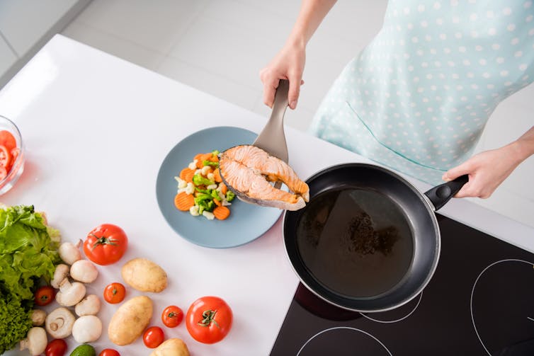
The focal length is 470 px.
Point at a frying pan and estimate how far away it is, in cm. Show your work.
Position in the image: (365, 237)
Edges: (287, 255), (466, 182)
Size in the image = sqrt((466 - 287)^2 + (255 - 182)^2) = 193 px
Actual size: about 33.6 cm
Depth = focal length * actual size / size in the image = 470 * 33.6 / 193 = 81.8 cm
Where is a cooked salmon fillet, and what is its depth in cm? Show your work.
Position in the image: (259, 176)
Edges: (219, 156), (307, 201)
Size in the image = sqrt((307 - 219)^2 + (201 - 156)^2) = 99 px
Actual size: about 16.7 cm
Depth = focal length * actual size / size in the image = 470 * 16.7 / 99 = 79.3 cm
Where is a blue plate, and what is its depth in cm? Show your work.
Position in the image: (200, 225)
Edges: (185, 137), (234, 246)
Size in the image = sqrt((234 - 185)^2 + (246 - 137)^2) = 120 px
Actual size: about 21.8 cm
Depth = focal length * actual size / size in the image = 470 * 21.8 / 120 = 85.4 cm
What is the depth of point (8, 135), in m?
0.90
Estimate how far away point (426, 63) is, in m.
0.84
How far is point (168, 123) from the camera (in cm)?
95.7
